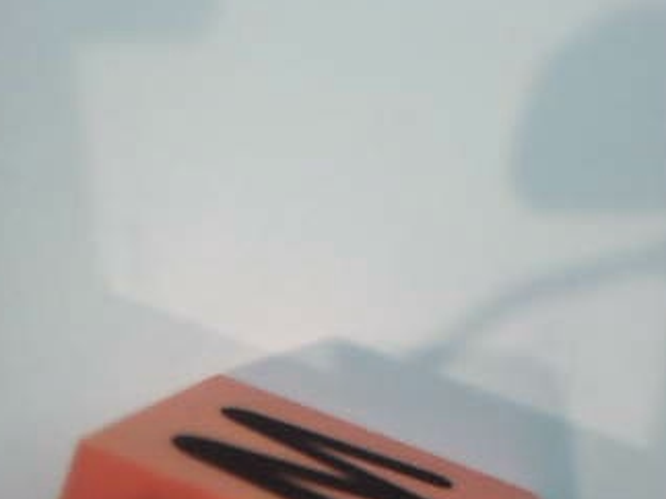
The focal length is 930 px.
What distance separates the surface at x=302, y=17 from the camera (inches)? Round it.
5 inches.
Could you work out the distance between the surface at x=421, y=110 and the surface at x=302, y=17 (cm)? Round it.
About 2 centimeters apart.
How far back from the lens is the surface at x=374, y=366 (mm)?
It's 136 millimeters away.
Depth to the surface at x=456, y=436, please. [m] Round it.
0.13 meters from the camera.
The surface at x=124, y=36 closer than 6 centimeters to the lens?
No
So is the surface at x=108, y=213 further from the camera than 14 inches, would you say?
No
